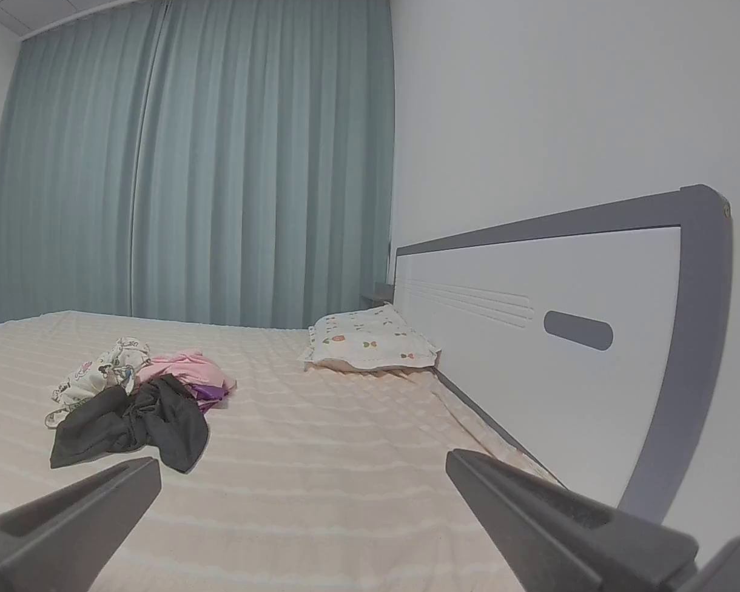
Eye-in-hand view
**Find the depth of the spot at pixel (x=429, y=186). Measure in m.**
1.320

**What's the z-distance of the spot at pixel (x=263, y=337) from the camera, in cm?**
137.4

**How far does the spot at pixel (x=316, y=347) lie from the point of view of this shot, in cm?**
106.1

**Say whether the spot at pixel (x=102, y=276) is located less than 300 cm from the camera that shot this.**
yes

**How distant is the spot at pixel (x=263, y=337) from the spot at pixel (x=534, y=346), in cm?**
113.1

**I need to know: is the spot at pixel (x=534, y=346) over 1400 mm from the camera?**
no

